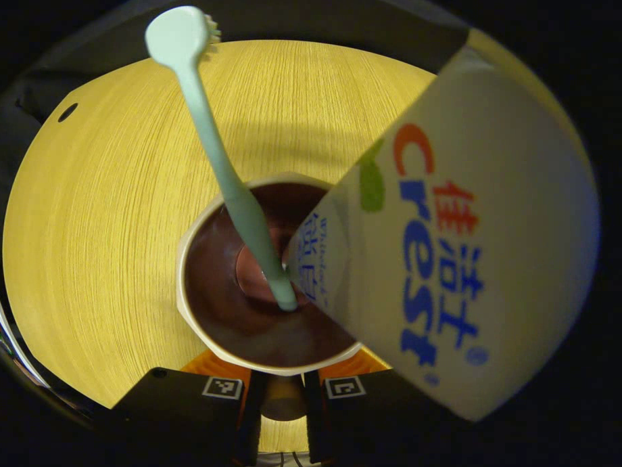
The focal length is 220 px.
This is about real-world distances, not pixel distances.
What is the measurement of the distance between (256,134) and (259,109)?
0.155 feet

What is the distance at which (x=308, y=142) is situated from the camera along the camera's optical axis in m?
0.230

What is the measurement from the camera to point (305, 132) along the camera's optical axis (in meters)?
0.231

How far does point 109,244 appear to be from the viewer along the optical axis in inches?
6.86

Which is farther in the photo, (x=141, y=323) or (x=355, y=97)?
(x=355, y=97)

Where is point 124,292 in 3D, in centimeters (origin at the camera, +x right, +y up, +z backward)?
(-21.4, -7.8, -17.3)

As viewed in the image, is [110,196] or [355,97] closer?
[110,196]

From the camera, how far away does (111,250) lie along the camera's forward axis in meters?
0.175

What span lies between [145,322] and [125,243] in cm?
10.7

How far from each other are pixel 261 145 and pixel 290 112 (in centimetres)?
6.8

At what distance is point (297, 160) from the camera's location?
8.85 inches

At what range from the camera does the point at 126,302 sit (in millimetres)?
171

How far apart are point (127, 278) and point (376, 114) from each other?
407mm

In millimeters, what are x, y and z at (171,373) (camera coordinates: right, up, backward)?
(-53, -63, -54)

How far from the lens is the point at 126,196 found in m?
0.186

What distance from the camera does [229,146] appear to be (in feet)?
0.706

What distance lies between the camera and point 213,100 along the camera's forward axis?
0.721ft

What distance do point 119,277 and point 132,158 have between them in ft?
0.569

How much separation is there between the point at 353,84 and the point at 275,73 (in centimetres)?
12.5

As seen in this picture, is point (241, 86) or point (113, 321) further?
point (241, 86)

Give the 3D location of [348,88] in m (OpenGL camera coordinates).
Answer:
(0.067, 0.255, -0.262)
